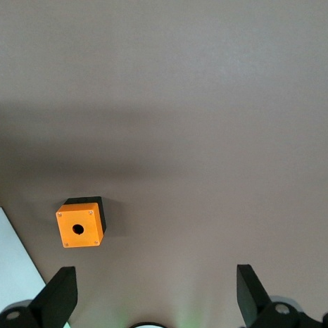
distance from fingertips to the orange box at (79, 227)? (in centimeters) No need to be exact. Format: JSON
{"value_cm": 41}

